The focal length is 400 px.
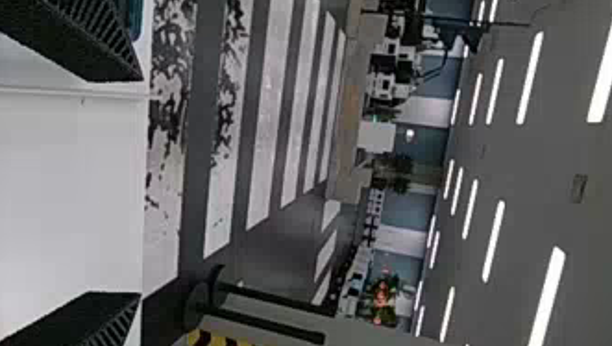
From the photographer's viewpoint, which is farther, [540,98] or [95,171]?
[540,98]

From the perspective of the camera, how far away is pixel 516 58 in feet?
22.530

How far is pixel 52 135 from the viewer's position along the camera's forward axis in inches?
18.62

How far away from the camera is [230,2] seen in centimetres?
245.1

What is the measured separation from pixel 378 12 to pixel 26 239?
21.802 feet

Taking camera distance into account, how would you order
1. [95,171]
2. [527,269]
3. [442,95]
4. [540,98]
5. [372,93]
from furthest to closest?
[442,95] > [372,93] > [540,98] > [527,269] > [95,171]

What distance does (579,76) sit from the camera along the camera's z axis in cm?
413.2

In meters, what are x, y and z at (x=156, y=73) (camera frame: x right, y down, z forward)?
(-0.700, -0.465, 1.847)

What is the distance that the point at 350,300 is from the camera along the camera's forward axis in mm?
9588

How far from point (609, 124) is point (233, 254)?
10.462ft

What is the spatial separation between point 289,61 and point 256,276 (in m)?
2.050

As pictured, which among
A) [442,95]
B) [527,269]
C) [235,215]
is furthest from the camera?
[442,95]

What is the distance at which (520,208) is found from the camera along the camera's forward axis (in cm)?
516.5

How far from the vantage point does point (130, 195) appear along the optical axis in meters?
0.629

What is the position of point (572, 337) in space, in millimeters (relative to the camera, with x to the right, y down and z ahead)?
(2097, 1305, 3210)

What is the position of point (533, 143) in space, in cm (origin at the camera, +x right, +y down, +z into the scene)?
(284.5, -36.7, 518.1)

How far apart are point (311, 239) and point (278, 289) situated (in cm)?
155.6

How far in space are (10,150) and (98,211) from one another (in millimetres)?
166

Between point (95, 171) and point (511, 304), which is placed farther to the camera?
point (511, 304)

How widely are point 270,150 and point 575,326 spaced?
9.372ft

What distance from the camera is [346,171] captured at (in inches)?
291.91

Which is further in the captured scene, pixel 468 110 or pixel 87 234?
pixel 468 110

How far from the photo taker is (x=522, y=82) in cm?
625.6
